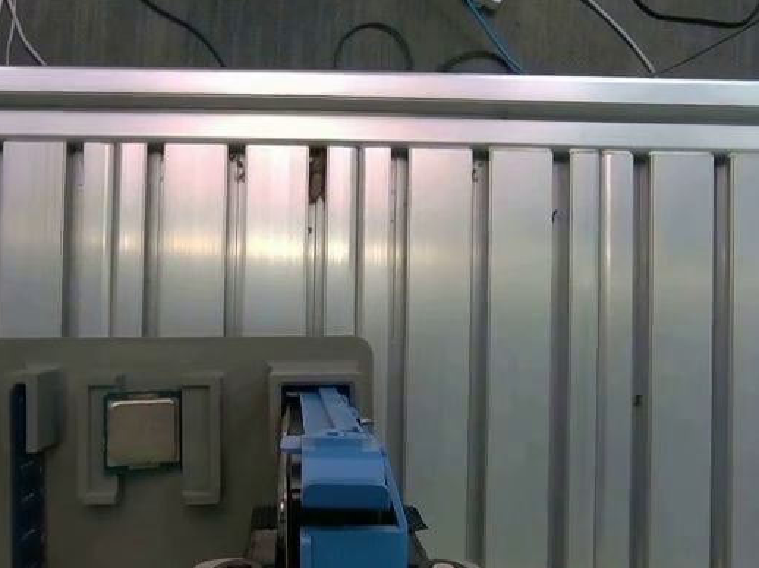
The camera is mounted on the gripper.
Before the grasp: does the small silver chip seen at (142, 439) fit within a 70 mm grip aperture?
yes
